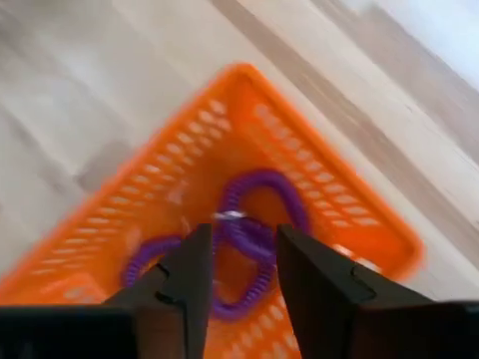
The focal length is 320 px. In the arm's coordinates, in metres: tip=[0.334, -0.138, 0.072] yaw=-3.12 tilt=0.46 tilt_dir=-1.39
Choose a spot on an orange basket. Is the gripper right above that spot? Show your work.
Orange basket: at (238, 133)
Going straight down, the gripper lands at: (247, 224)
Offset right in the image ≈ -0.006 m
Offset up in the image ≈ 0.053 m
Image right, in the arm's axes = (cos(yaw), sin(yaw)) = (cos(-3.12), sin(-3.12)) = (-1.000, -0.022)
Image up, in the arm's axes = (-sin(yaw), cos(yaw)) = (0.022, -1.000)
Move = offset right × image right + offset up × image up = -0.006 × (-1.000, -0.022) + 0.053 × (0.022, -1.000) = (0.007, -0.053) m
New position = tip + move = (0.334, -0.138) + (0.007, -0.053) = (0.341, -0.191) m
Length of the move = √(0.007² + (-0.053)²) = 0.053 m
Lined up (within 0.02 m)? 0.053 ≥ 0.02, so no
